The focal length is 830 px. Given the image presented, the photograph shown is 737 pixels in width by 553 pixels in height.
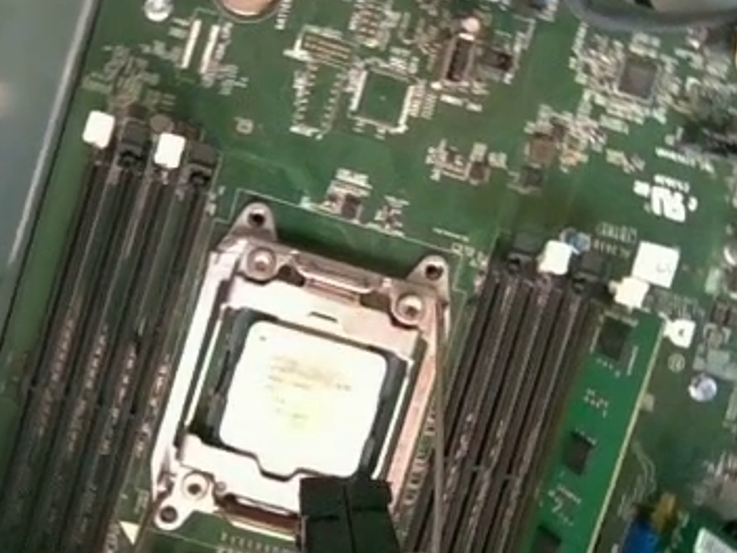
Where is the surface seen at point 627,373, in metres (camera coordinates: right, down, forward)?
(0.071, 0.026, 0.239)

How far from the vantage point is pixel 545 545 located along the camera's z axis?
25.4 cm

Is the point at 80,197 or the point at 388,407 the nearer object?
the point at 80,197

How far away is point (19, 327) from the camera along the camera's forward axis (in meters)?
0.242

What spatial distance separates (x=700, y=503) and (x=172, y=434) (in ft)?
0.509

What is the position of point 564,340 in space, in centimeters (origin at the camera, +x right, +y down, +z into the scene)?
(5.9, 1.9, 26.1)

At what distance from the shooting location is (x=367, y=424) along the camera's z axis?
25.2 centimetres

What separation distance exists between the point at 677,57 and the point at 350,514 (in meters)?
0.189

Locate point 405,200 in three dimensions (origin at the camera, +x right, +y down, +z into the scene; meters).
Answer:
(0.011, -0.023, 0.253)

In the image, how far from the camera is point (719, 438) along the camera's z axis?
0.276 m

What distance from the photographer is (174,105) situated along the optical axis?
241mm

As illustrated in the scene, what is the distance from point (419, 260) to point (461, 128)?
0.042 metres

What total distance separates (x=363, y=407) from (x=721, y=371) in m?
0.114

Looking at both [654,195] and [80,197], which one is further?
[654,195]

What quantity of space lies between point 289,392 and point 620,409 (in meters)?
0.092

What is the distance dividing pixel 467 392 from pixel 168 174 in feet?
0.363

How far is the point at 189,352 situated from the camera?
24.9cm

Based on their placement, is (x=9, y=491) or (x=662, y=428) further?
(x=662, y=428)

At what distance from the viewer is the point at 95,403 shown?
0.800ft

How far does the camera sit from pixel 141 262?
0.240 metres

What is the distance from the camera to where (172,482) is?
0.250 m
